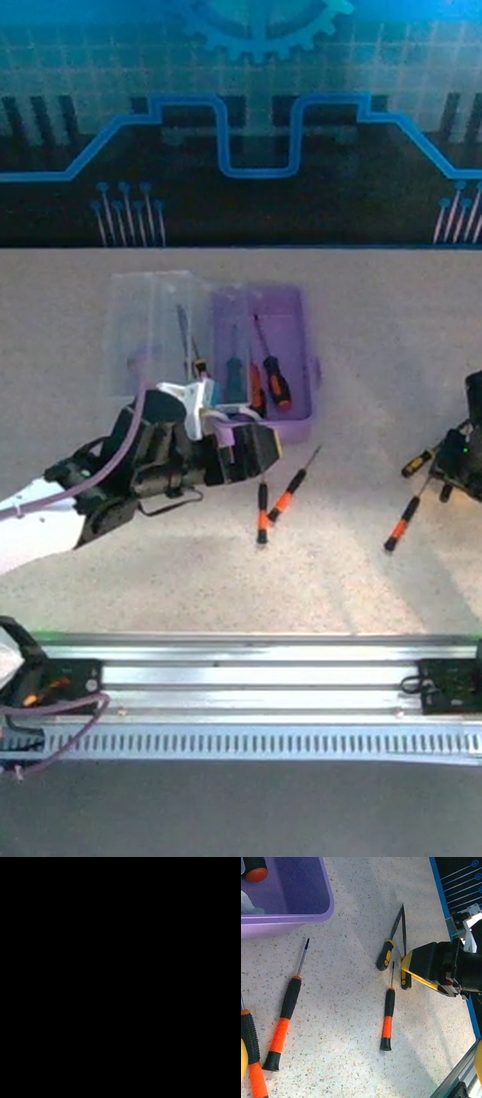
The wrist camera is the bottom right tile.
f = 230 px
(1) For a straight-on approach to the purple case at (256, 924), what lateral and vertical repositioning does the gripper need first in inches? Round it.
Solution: Aligning the claw with the purple case at (256, 924) in the tool frame takes 3 inches left and 1 inch up.
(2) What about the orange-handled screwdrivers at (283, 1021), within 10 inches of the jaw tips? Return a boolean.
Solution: true
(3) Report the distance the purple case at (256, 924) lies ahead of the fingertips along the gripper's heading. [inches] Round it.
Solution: Measured along the approach axis, the fingertips are short of the purple case at (256, 924) by 4 inches.
